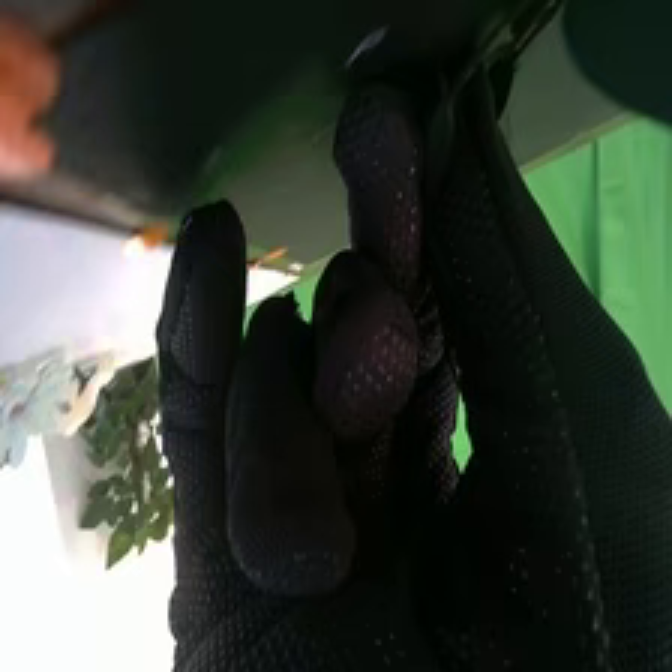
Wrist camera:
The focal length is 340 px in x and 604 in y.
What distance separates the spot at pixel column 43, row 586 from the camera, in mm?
roughly 2369 millimetres
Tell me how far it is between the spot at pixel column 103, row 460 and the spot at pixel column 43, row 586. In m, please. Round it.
roughly 0.57 metres
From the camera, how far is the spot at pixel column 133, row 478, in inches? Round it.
roughly 109 inches
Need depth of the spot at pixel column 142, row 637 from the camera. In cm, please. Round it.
roughly 298 centimetres
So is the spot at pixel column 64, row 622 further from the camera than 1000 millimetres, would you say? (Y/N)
Y
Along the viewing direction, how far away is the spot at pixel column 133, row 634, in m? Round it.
roughly 2.89 metres
